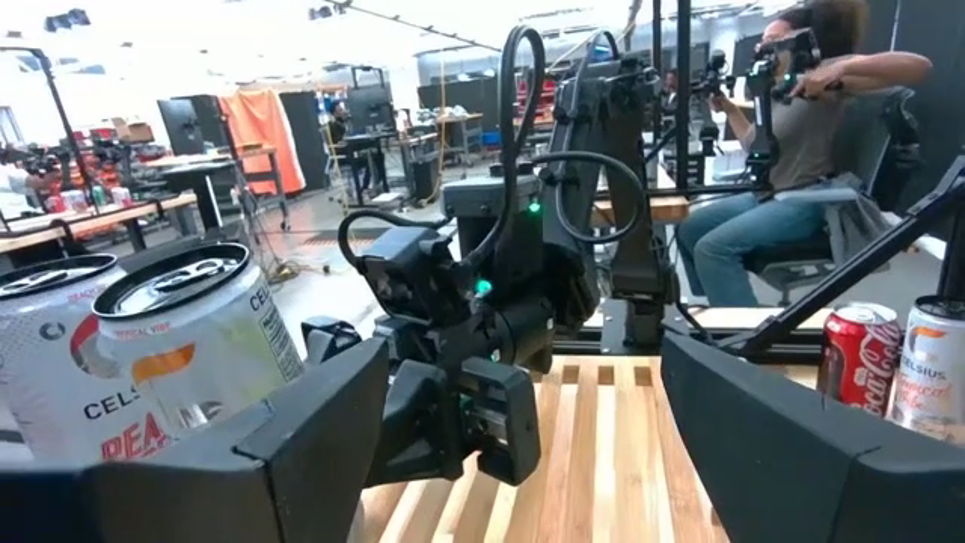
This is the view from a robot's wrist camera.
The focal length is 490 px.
Q: Swiping the black-topped can at (196, 337) toward the gripper: left or right, from the camera's view?
Options: right | left
A: right
Q: If the image were cropped to keep only x >= width / 2, would the tall white can at (85, 417) be cut out?
Options: no | yes
A: yes
Q: If horizontal pixel positions are counted from the image's right edge, is the black-topped can at (196, 337)'s value smaller or larger than the gripper's?
Options: larger | smaller
A: larger
